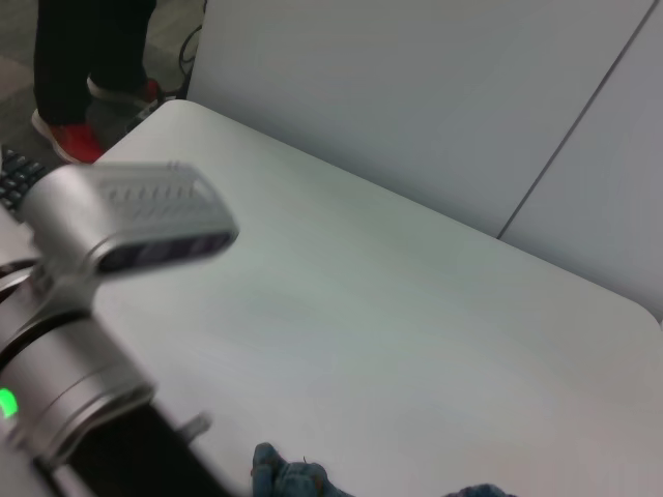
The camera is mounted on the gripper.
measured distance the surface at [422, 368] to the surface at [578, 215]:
29.5 cm
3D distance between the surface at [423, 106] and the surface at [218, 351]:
35.3 cm
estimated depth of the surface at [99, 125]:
180.1 cm
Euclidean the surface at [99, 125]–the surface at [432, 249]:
144.5 cm
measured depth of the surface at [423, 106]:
65.5 cm
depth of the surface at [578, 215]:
68.2 cm
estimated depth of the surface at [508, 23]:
59.4 cm
